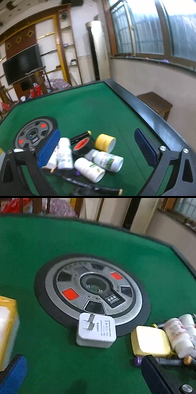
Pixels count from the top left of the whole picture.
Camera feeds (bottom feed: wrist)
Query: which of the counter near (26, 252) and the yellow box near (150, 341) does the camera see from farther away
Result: counter
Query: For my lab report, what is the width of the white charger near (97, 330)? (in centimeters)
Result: 5.1
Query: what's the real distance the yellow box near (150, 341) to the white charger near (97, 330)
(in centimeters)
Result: 8.3
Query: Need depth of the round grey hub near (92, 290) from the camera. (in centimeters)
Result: 27.9
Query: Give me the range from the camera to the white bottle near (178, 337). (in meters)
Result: 0.200
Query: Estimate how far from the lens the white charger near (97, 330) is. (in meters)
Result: 0.193
